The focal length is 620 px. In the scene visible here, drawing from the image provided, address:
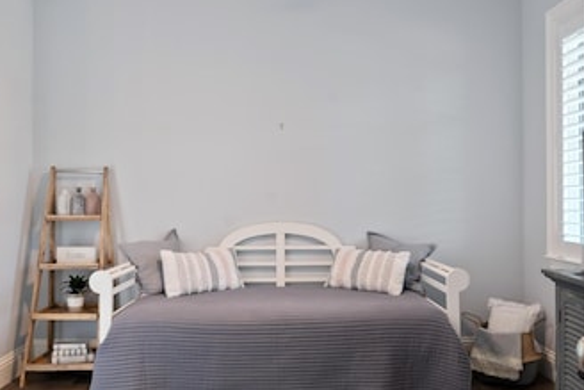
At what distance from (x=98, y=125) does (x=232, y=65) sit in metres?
1.03

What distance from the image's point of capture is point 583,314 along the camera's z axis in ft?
8.71

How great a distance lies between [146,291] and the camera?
3801mm

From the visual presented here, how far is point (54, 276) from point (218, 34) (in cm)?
202

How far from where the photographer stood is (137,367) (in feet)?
10.4

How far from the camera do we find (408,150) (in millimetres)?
4350

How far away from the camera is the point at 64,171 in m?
4.25

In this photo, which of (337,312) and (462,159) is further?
(462,159)

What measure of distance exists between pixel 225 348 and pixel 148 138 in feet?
5.83

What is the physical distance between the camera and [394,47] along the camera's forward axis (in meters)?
4.36

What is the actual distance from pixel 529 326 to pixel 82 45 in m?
3.50

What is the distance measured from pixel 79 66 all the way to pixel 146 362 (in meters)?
2.22

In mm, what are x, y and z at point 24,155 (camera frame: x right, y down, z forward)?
(-1799, -262, 4127)

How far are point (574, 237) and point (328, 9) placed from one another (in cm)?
220

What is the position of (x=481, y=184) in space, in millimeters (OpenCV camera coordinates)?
(1331, -75, 4357)

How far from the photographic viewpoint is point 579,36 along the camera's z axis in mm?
3573

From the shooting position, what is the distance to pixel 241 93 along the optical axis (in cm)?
434

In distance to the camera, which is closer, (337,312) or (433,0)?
(337,312)

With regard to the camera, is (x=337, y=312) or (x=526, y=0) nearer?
(x=337, y=312)

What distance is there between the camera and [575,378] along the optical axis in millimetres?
2717

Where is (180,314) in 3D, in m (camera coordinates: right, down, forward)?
(-0.59, 0.63, 3.27)
